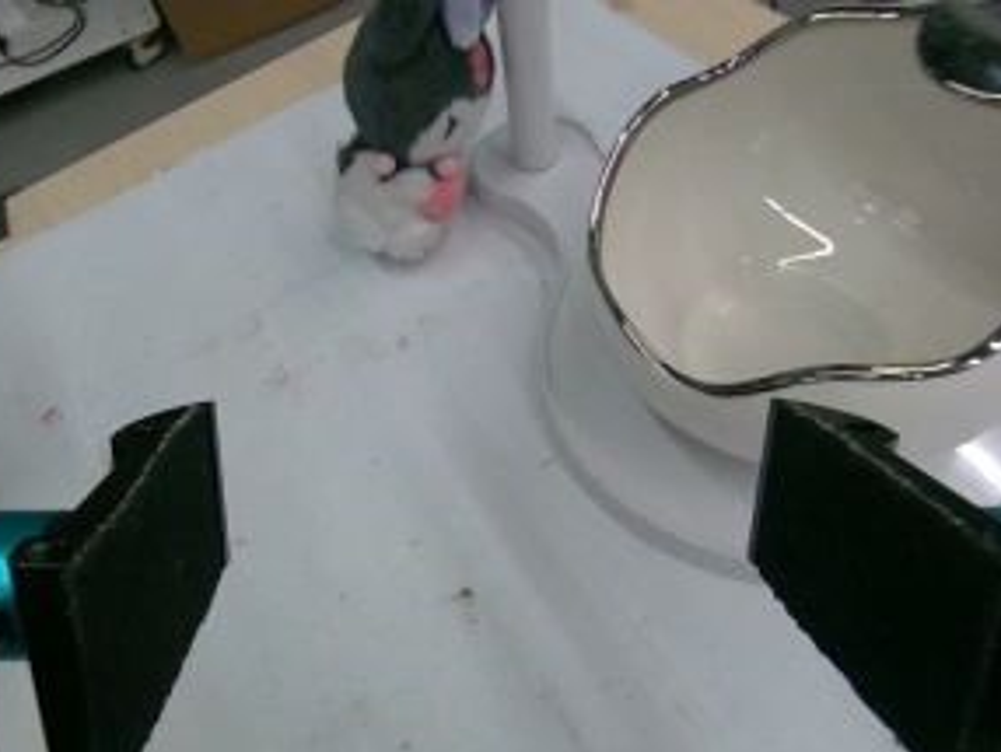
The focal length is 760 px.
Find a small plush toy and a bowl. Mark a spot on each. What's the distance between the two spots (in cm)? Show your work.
Small plush toy: pixel (418, 68), depth ≈ 27.0 cm
Bowl: pixel (859, 218), depth ≈ 24.8 cm
Offset in the image plane ≈ 15.6 cm
Depth offset = 27.0 - 24.8 = 2.2 cm
Distance = √(offset in the image plane² + depth offset²) = √(15.6² + 2.2²) = 15.8 cm
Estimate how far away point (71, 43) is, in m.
1.696
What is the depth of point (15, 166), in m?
1.621
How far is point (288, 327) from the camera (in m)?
0.336
